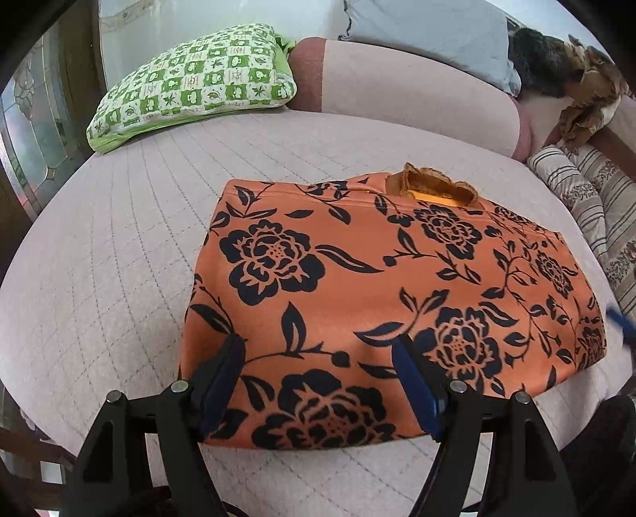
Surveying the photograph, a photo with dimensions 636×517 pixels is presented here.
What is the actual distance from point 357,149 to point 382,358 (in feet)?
1.123

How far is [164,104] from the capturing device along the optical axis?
33.9 centimetres

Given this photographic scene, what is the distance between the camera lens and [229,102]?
1.287 ft

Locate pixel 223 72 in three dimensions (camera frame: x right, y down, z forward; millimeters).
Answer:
(-191, -410, 346)

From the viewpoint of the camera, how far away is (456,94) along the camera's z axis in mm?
451

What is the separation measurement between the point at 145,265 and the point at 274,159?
8.91 inches

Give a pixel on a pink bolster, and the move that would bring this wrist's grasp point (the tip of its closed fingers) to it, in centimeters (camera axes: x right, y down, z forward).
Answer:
(397, 92), offset (20.6, -49.6, 34.1)

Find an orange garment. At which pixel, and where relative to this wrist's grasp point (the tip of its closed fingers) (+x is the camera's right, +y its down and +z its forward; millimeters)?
(357, 286), offset (28, -25, 36)

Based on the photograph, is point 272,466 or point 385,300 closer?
point 272,466

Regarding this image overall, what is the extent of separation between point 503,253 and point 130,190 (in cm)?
48.9

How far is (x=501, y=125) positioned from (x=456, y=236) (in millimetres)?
638

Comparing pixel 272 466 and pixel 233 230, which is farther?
pixel 233 230

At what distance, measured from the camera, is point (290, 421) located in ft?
0.353

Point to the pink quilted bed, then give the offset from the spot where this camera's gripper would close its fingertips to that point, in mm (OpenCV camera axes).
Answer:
[119, 259], offset (-204, -49, 61)

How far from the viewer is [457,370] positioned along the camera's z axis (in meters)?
0.130

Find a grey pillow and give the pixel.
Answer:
(429, 35)

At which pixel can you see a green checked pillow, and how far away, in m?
(190, 83), 0.336 m

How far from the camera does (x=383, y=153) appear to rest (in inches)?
14.28

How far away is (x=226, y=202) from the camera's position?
0.206 m

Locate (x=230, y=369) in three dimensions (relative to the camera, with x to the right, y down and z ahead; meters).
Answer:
(-0.035, 0.039, 0.090)

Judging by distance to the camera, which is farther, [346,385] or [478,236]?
[478,236]

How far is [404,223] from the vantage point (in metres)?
0.216
